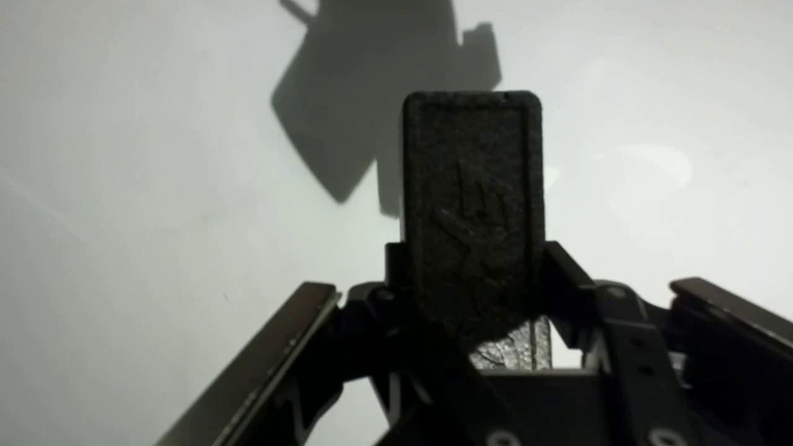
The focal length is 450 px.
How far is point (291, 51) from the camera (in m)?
0.286
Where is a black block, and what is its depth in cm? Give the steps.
Pixel: (474, 186)
Endpoints: (472, 92), (475, 349)
Apparent size = √((475 - 472)² + (349 - 92)²) = 257 px
Physical size ≈ 9.2 cm
Depth = focal length · physical size / apparent size = 450 · 9.2 / 257 = 16.1 cm
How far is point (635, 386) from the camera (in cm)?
8.3
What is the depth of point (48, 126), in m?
0.284
